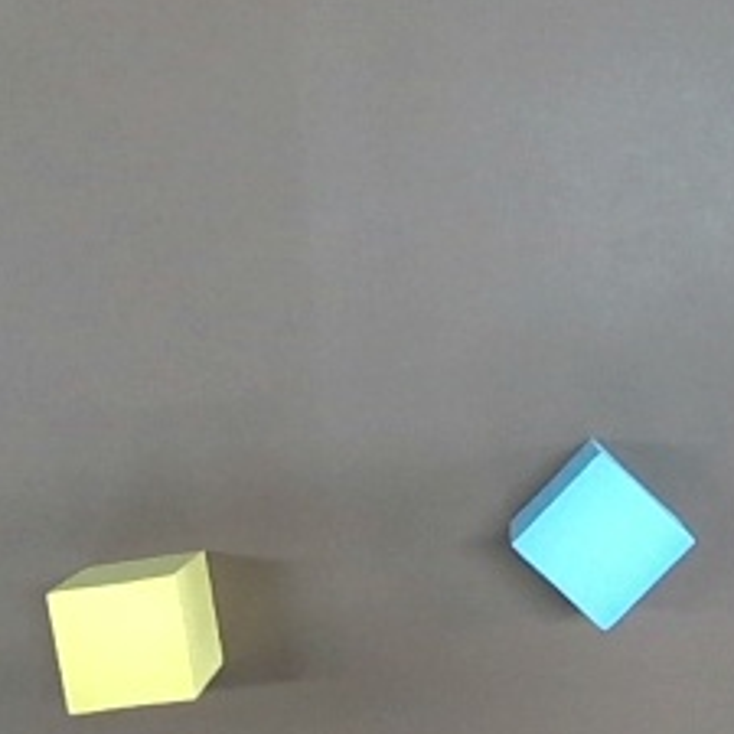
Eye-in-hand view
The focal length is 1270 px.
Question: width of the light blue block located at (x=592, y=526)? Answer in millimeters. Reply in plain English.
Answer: In reality, the light blue block located at (x=592, y=526) is 66mm wide.

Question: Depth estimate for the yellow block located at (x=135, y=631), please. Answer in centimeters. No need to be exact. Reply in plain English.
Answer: The yellow block located at (x=135, y=631) sits 59cm from the camera.

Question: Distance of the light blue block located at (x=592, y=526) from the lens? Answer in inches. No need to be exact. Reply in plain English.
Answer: Along the camera's viewing axis, the light blue block located at (x=592, y=526) is 23in out.

